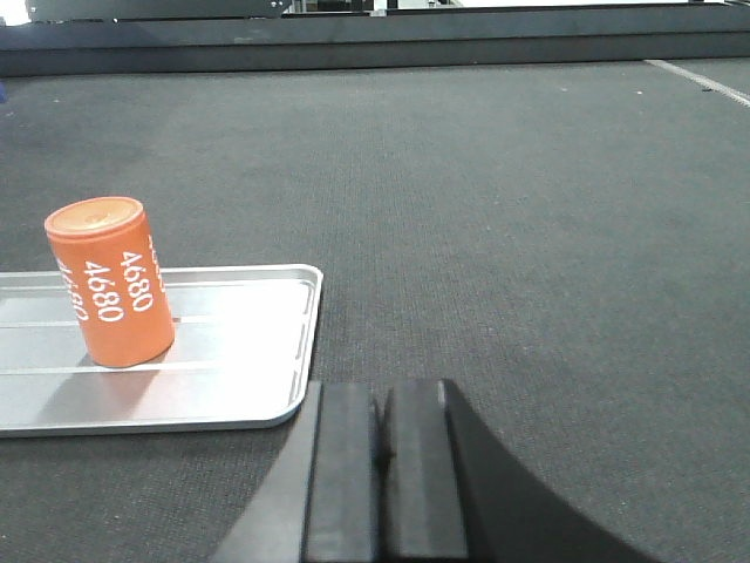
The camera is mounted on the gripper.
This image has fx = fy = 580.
The distance between the lens and the tray at pixel (233, 365) is 0.31 m.
The real-world length of the capacitor at pixel (110, 283) comes to approximately 0.09 m.
The camera is separated from the capacitor at pixel (110, 283) by 0.29 m.
